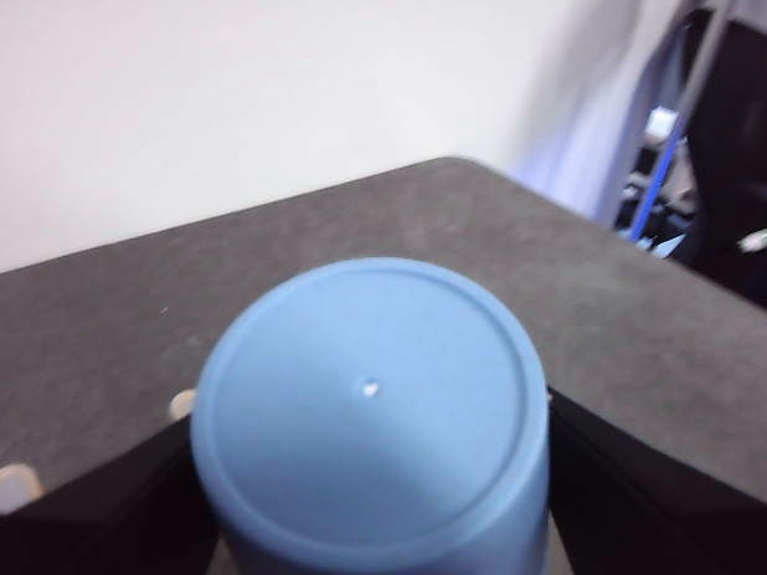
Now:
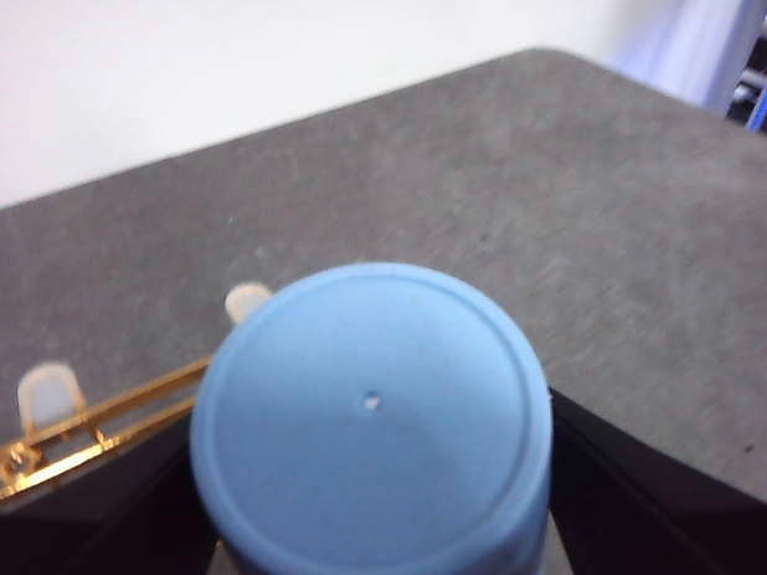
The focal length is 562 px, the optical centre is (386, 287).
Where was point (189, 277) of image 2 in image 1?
[123, 365]
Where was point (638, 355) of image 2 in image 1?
hidden
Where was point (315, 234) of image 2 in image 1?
hidden
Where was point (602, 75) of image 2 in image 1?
[505, 184]
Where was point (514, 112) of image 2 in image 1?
[430, 214]
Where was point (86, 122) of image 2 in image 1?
[27, 212]
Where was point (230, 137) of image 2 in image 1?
[167, 226]
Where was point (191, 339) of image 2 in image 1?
[124, 428]
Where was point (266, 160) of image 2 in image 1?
[201, 251]
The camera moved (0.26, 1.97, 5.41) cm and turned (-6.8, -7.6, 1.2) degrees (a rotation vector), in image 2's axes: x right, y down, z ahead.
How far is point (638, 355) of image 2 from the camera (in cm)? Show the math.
In image 1: hidden, so can't triangulate
Estimated depth ≈ 39.6 cm
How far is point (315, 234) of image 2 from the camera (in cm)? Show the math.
In image 1: hidden, so can't triangulate
Estimated depth ≈ 49.5 cm
